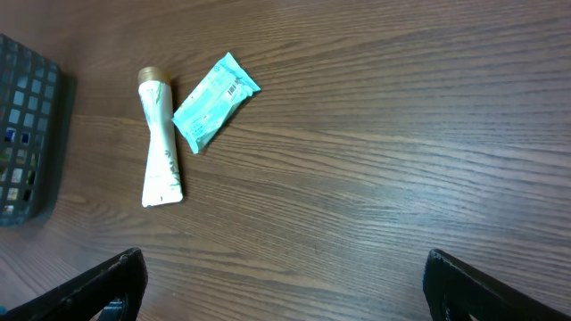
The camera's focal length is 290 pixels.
(1) The glossy green tea packet: still ahead of the fingertips after they advance 500 mm in the direction they face?
Solution: nope
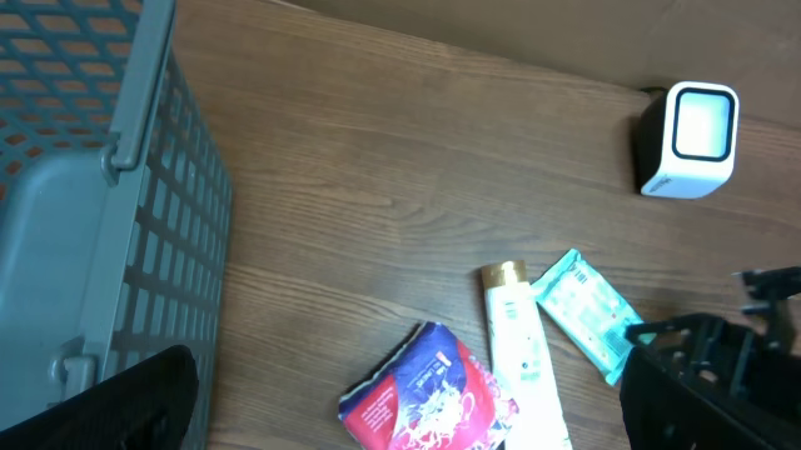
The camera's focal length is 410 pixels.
(2) The grey basket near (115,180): still ahead of the fingertips after they advance 230 mm in the direction they face?
Solution: nope
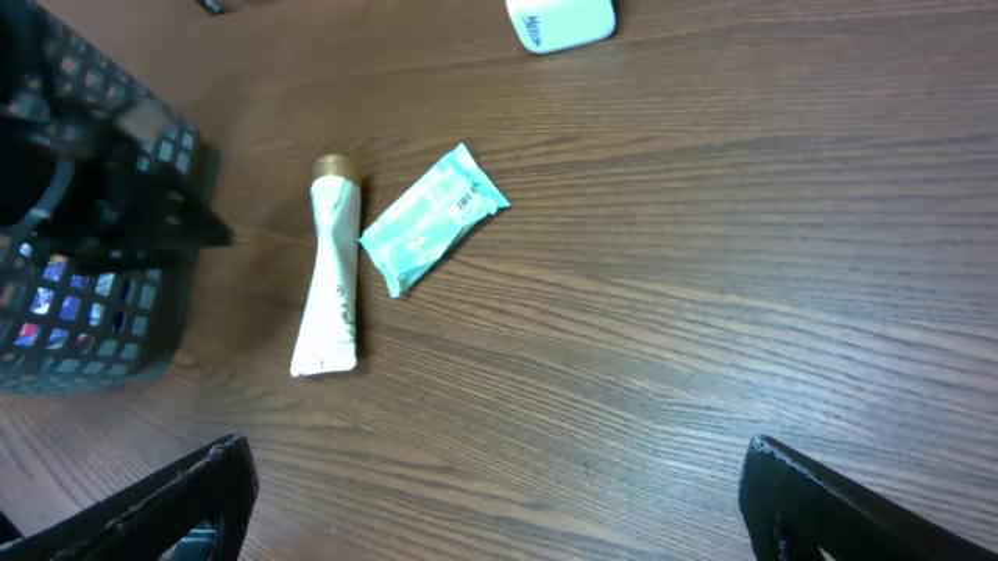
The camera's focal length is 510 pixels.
(3) The glossy green tea packet: still ahead of the fingertips after they advance 230 mm in the direction they face?
Solution: yep
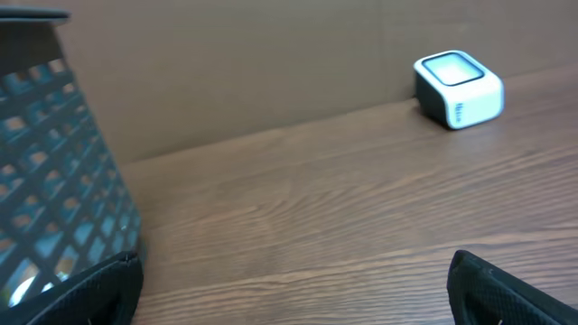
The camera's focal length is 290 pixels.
(4) The grey basket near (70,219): still ahead of the fingertips after they advance 200 mm in the direction they face?
Solution: nope
